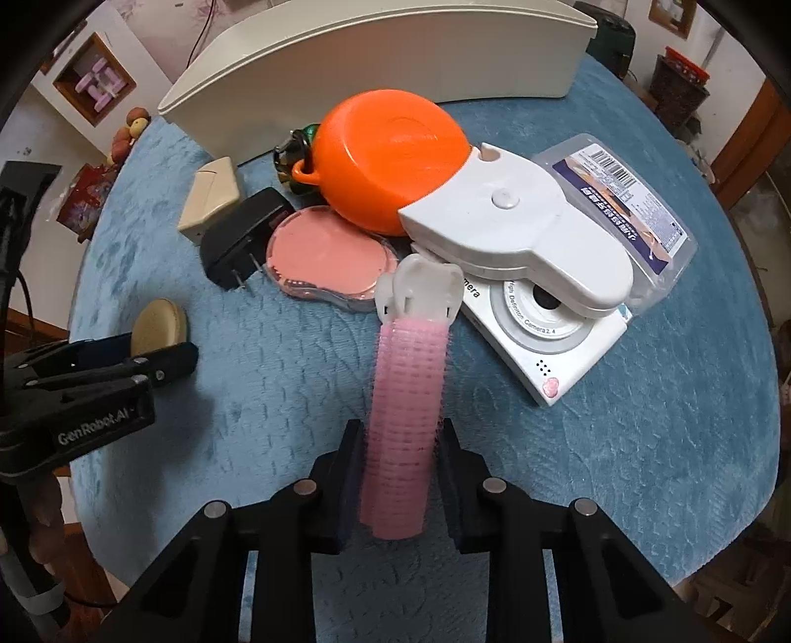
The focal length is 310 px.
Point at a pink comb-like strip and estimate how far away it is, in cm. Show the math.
Location: (413, 346)
Edge pixels: (368, 424), (435, 433)
Apparent size = √((435 - 368)² + (433 - 424)²) = 68 px
Physical size ≈ 2.4 cm
Depth = focal length · physical size / apparent size = 310 · 2.4 / 68 = 10.9 cm
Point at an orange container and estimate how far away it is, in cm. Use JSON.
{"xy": [385, 148], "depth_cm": 9.9}
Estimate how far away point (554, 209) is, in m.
0.089
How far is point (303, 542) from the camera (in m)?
0.060
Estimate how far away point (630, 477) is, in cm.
10.4
